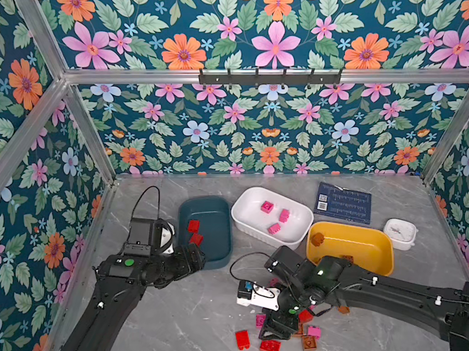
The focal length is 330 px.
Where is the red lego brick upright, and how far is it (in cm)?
(242, 337), 85.4 cm
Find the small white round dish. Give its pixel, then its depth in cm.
(402, 233), 102.4 cm
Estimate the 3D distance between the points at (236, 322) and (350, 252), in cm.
40.6
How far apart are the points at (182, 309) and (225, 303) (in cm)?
11.8
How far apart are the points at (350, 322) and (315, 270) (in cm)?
36.0
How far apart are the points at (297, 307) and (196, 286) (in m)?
0.372
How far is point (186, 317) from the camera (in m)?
0.900
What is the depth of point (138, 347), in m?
0.850
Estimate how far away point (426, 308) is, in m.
0.473
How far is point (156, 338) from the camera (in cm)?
86.3
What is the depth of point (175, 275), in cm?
72.0
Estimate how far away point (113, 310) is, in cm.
49.9
